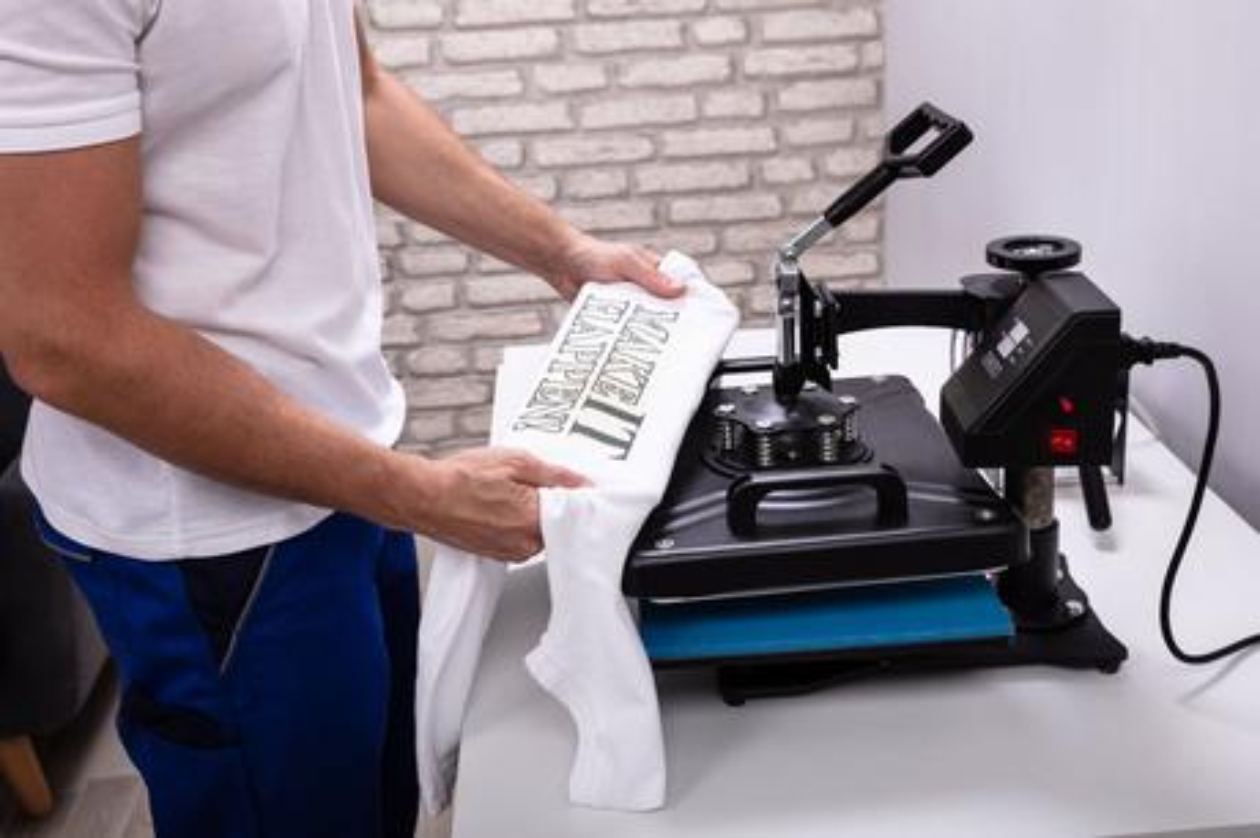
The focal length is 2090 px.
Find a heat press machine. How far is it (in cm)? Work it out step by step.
Location: (886, 477)
Edge pixels: (716, 669), (1077, 247)
Apparent size = √((1077 - 716)² + (669 - 247)²) = 555 px
True size ≈ 43.7 cm
Distance = focal length · true size / apparent size = 2090 · 43.7 / 555 = 164.6 cm
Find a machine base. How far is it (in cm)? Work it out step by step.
Location: (943, 655)
Edge pixels: (719, 683), (1113, 639)
Apparent size = √((1113 - 719)² + (683 - 639)²) = 396 px
True size ≈ 31.9 cm
Distance = focal length · true size / apparent size = 2090 · 31.9 / 396 = 168.4 cm
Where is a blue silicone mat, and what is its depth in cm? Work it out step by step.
Location: (825, 620)
Edge pixels: (642, 633), (1003, 609)
Apparent size = √((1003 - 642)² + (633 - 609)²) = 362 px
True size ≈ 28.4 cm
Distance = focal length · true size / apparent size = 2090 · 28.4 / 362 = 164.0 cm
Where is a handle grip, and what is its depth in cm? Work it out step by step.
Location: (814, 480)
Edge pixels: (727, 497), (905, 486)
Apparent size = √((905 - 727)² + (497 - 486)²) = 178 px
True size ≈ 13.9 cm
Distance = focal length · true size / apparent size = 2090 · 13.9 / 178 = 163.2 cm
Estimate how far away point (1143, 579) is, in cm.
181.6
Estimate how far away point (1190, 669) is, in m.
1.674
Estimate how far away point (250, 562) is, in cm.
180.2
